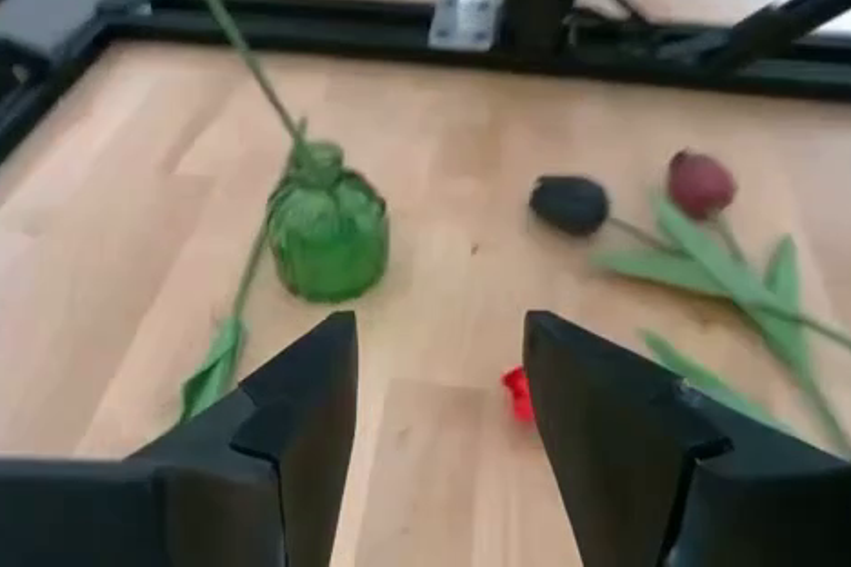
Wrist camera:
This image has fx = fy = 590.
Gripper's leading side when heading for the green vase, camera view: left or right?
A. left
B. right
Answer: A. left
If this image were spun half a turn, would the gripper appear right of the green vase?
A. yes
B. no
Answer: B. no
